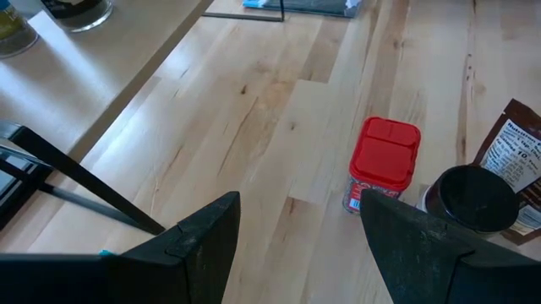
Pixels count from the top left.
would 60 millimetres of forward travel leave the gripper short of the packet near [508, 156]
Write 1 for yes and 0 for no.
1
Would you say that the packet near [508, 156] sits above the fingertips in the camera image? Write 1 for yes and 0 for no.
1
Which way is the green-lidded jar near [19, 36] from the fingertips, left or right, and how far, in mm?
left: 255
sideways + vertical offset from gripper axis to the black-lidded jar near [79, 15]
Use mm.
left: 198, then up: 93
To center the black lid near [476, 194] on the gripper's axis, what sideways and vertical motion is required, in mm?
right: 114, then down: 24
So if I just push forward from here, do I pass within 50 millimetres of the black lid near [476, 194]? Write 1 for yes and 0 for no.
0
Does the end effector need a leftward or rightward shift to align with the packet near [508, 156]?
right
